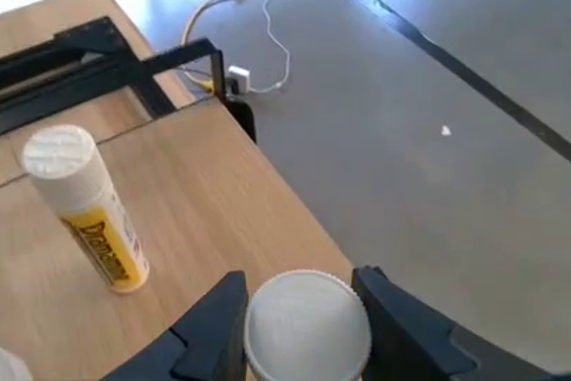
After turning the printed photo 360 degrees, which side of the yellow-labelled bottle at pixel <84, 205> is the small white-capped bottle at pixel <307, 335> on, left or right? right
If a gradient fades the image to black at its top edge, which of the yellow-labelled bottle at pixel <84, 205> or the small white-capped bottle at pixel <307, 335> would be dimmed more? the yellow-labelled bottle
